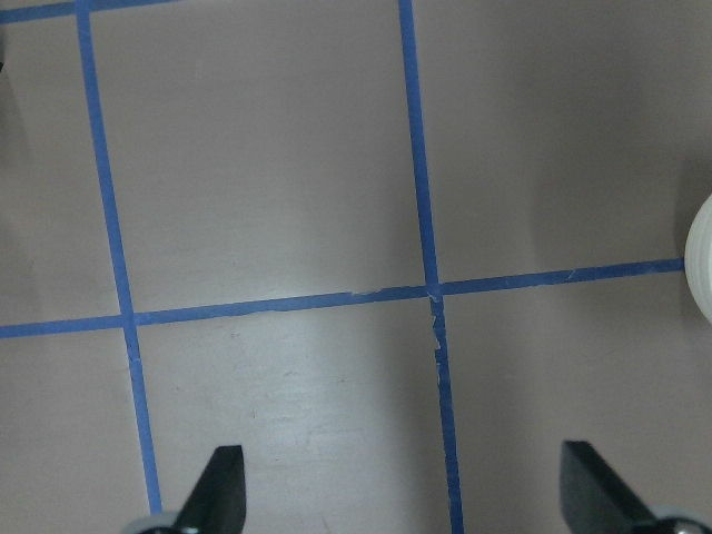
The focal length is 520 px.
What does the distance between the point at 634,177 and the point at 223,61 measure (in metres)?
0.318

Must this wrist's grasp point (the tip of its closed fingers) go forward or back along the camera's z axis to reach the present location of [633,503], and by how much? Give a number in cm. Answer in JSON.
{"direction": "back", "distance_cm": 4.9}

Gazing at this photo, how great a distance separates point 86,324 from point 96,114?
0.162 metres

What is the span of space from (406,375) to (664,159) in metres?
0.252

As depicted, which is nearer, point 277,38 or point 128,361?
point 277,38

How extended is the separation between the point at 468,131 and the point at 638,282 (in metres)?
0.172

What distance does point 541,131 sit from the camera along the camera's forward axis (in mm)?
382

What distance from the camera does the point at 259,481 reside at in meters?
0.414

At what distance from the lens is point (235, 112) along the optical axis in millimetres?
387

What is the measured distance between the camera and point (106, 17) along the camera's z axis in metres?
0.383

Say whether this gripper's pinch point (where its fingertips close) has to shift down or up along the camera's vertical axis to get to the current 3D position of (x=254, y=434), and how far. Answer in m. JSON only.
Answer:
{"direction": "down", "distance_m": 0.074}

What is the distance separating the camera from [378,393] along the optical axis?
40.4 centimetres

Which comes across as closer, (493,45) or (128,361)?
(493,45)

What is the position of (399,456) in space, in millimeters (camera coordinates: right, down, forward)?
(32, 149, 409)

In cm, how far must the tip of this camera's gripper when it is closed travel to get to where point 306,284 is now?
24.8

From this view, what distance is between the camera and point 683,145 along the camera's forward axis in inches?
14.97

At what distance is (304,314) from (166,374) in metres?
0.120

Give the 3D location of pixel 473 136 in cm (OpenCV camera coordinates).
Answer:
(8.5, -9.9, 38.4)

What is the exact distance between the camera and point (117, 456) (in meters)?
0.415

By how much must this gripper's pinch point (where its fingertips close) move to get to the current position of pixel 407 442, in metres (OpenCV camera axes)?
(0.026, 0.079, 0.247)

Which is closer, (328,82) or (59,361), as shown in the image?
(328,82)

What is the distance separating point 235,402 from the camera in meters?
0.408

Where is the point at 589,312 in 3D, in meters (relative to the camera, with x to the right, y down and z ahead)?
(0.176, 0.033, 0.394)

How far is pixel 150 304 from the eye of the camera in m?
0.402

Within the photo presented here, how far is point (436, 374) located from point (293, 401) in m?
0.115
